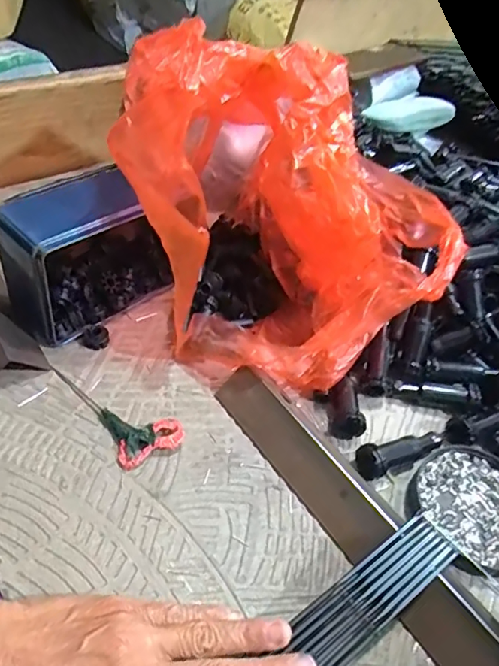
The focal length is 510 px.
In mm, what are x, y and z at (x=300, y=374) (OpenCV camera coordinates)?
(39, 31, 384)

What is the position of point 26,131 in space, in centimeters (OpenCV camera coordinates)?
(-22.5, -20.3, 51.5)

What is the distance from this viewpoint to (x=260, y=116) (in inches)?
17.78

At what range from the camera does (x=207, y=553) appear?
0.304 m

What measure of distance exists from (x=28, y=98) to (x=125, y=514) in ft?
1.354

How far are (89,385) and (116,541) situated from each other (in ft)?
0.392

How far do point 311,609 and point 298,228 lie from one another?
0.862 feet

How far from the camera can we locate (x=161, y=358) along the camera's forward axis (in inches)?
15.98

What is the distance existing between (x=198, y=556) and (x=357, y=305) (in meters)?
0.208

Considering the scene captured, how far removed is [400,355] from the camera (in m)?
0.432

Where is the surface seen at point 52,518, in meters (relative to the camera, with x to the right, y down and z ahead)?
(-0.117, 0.110, 0.304)

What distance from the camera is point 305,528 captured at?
325 millimetres

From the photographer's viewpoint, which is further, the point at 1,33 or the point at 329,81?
the point at 1,33

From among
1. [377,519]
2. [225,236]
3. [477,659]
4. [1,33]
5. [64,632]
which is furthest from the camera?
[1,33]

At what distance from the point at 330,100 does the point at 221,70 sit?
86mm

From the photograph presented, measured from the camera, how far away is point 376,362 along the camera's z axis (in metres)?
0.404

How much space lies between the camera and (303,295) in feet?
1.476

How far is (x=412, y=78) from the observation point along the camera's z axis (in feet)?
2.523

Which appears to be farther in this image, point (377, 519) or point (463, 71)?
point (463, 71)

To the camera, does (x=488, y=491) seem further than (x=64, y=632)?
Yes

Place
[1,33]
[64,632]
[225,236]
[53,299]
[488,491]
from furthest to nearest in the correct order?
1. [1,33]
2. [225,236]
3. [53,299]
4. [488,491]
5. [64,632]

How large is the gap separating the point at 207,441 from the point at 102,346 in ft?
0.384

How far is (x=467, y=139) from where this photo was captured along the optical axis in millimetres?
747
